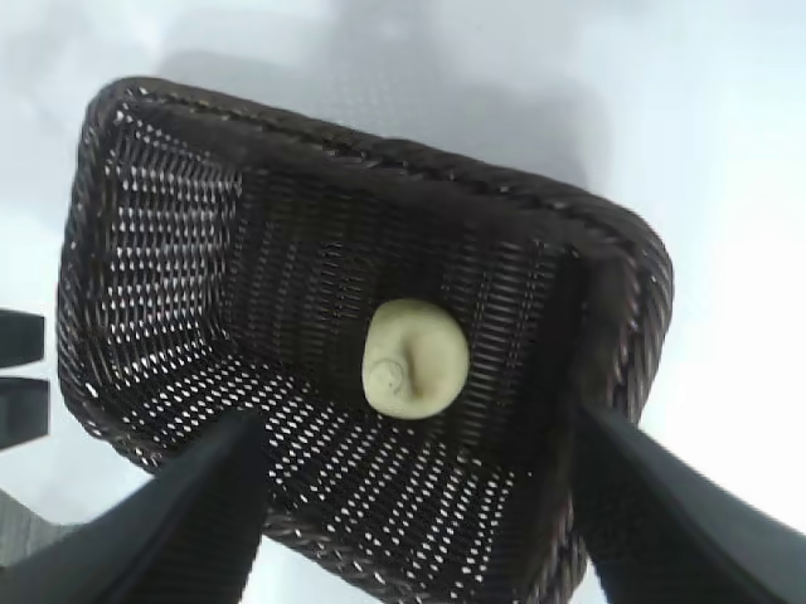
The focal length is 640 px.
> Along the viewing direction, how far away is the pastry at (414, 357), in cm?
33.8 cm
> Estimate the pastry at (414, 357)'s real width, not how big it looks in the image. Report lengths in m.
0.057 m
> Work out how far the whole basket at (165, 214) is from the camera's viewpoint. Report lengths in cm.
35.2 cm
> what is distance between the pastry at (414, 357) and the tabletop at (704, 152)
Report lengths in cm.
16.8 cm
